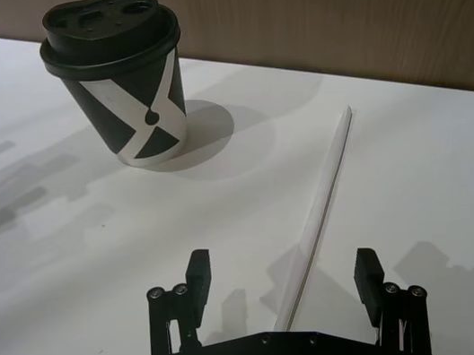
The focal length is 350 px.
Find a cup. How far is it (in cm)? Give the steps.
Location: (110, 43)
Endpoints: (65, 84), (179, 76)
Apparent size = √((179 - 65)² + (84 - 76)²) = 114 px
Real size ≈ 7.3 cm
Distance from the camera = focal length · real size / apparent size = 350 · 7.3 / 114 = 22.4 cm
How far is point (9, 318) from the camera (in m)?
0.203
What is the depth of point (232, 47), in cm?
37.3
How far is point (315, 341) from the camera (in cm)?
11.1
